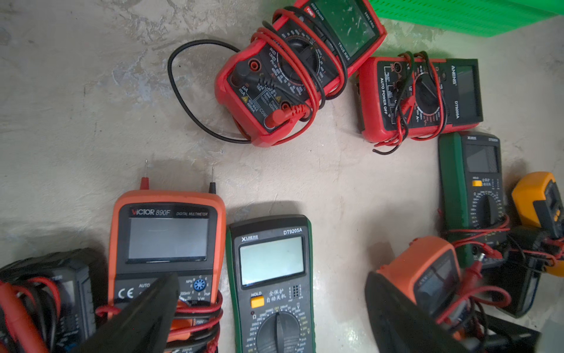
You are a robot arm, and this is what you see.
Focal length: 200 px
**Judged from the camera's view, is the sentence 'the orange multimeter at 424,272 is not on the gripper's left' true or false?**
True.

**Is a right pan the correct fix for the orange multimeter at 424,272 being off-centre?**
Yes.

